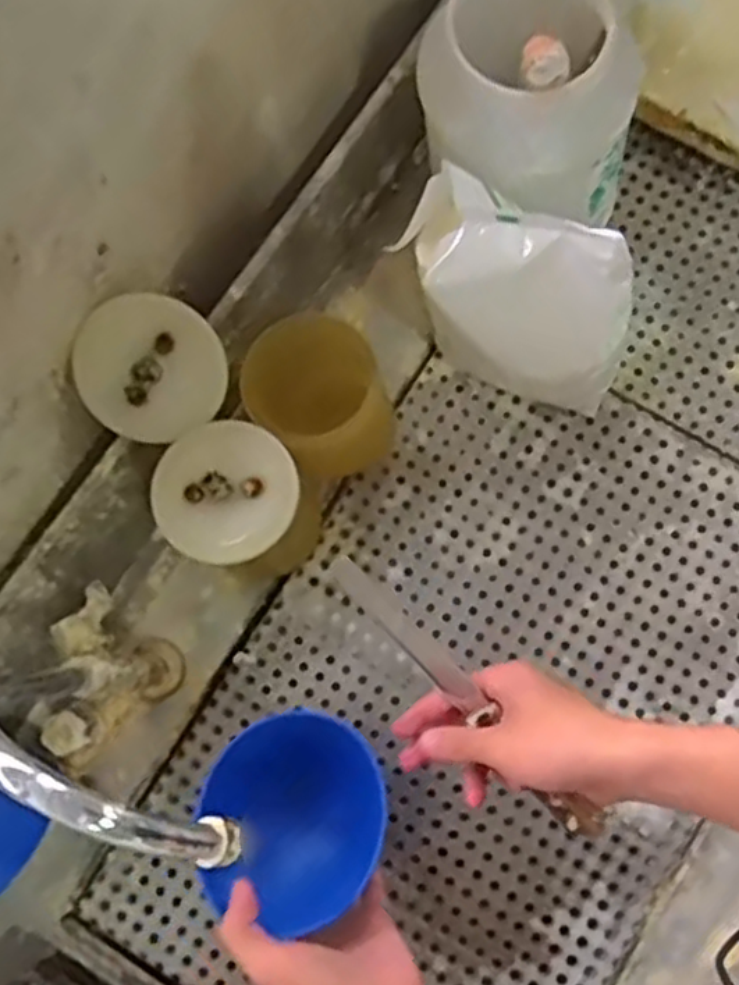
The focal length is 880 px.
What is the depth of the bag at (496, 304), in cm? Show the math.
Opposite edges: (387, 248), (625, 346)
Real size: about 18.0 cm
Apparent size = sqrt((625 - 387)^2 + (346 - 248)^2) = 257 px
Distance from the camera = focal length * real size / apparent size = 880 * 18.0 / 257 = 61.6 cm
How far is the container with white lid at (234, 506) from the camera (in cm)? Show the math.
Opposite edges: (151, 507), (320, 507)
Real size: about 12.9 cm
Apparent size = 320 - 151 = 169 px
Distance from the camera = focal length * real size / apparent size = 880 * 12.9 / 169 = 67.2 cm
